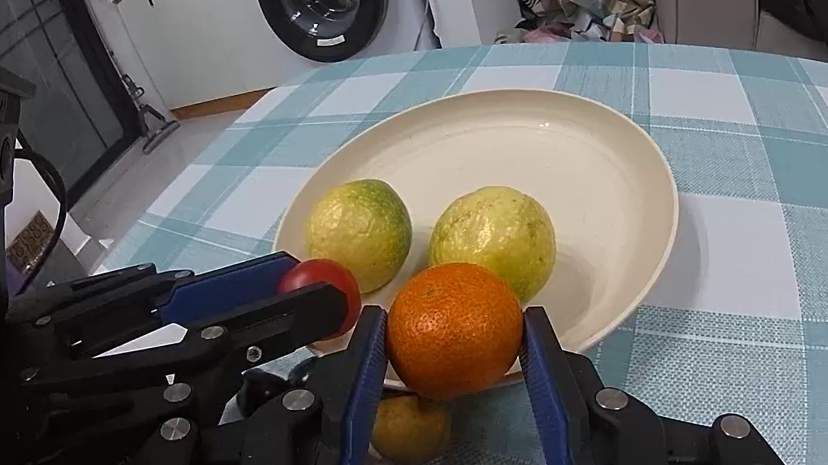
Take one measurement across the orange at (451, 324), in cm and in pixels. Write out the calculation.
Physical size ≈ 3.6 cm
Edge pixels: (435, 266), (471, 392)
Apparent size = √((471 - 435)² + (392 - 266)²) = 131 px
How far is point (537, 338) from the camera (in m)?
0.100
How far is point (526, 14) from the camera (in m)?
1.472
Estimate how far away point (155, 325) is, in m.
0.129
